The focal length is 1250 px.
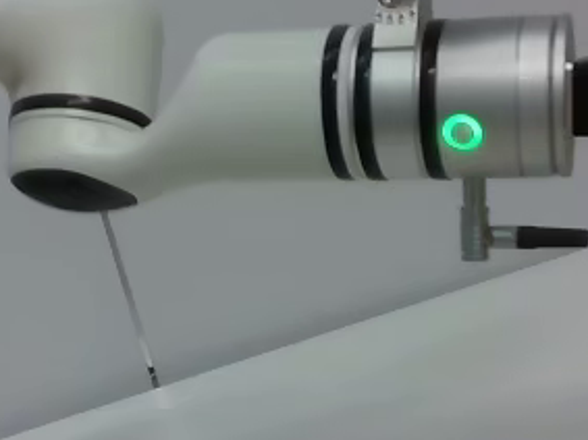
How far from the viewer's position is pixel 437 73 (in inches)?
17.10

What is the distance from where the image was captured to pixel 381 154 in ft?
1.46

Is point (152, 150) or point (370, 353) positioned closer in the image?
point (152, 150)

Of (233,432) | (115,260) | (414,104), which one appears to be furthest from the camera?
(115,260)

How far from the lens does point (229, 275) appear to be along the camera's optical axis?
867mm

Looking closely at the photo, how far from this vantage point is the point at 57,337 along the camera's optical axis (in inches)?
33.27

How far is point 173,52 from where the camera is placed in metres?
0.83

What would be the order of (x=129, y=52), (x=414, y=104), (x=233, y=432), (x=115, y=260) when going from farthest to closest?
(x=115, y=260) > (x=233, y=432) > (x=129, y=52) > (x=414, y=104)

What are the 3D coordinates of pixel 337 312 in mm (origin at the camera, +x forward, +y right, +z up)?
(890, 31, -66)

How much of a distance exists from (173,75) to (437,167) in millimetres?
410

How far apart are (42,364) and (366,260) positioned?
0.776 feet

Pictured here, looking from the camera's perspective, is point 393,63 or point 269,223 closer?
point 393,63

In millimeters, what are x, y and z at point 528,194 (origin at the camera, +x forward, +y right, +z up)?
(907, 167, 18)

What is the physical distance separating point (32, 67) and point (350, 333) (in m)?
0.43

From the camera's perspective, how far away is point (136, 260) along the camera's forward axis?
2.787 feet

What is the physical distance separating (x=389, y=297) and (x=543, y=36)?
481 millimetres

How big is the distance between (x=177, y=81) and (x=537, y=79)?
0.44 meters

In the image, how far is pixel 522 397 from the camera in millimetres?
687

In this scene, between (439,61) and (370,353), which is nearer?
(439,61)

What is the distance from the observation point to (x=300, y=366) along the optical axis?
825 mm

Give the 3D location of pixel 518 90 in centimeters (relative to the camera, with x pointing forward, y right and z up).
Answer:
(42.7, 7.5, 4.3)

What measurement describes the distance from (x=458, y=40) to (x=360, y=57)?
0.03 m

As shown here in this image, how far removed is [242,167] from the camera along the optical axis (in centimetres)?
46.4
